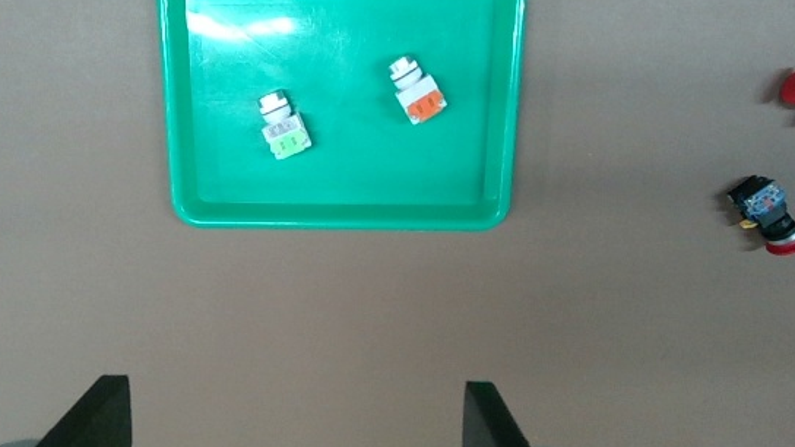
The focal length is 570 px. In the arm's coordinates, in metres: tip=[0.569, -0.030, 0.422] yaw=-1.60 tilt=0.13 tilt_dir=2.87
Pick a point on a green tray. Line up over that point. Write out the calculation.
Green tray: at (314, 32)
Spot straight below the gripper: (335, 173)
Gap right in the image ≈ -0.016 m
Gap up in the image ≈ 0.140 m
Image right, in the arm's axes = (cos(yaw), sin(yaw)) = (cos(-1.60), sin(-1.60)) = (-0.029, -1.000)
Image up, in the arm's axes = (-sin(yaw), cos(yaw)) = (1.000, -0.029)
Move = gap right × image right + gap up × image up = -0.016 × (-0.029, -1.000) + 0.140 × (1.000, -0.029) = (0.140, 0.012) m
Goal = tip + move = (0.569, -0.030) + (0.140, 0.012) = (0.709, -0.018) m
Length of the move = √(0.140² + 0.012²) = 0.141 m
Lined up before moving (within 0.02 m)? 0.141 ≥ 0.02, so no
